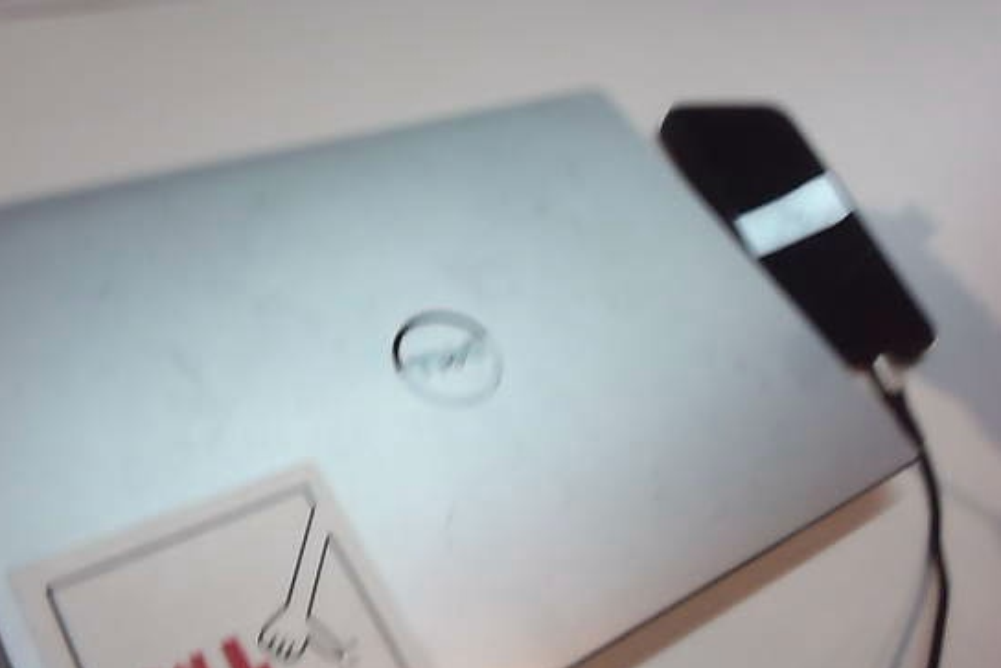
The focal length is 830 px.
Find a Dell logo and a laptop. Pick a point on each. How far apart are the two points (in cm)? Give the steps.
Dell logo: pixel (446, 357), depth: about 30.1 cm
Laptop: pixel (490, 332), depth: about 31.3 cm
Gap across the image: about 2.0 cm
Depth gap = 31.3 - 30.1 = 1.2 cm
Total distance = sqrt(gap across the image^2 + depth gap^2) = sqrt(2.0^2 + 1.2^2) = 2.3 cm
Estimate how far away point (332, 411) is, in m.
0.277
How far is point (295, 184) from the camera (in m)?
0.326
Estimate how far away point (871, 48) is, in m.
0.540
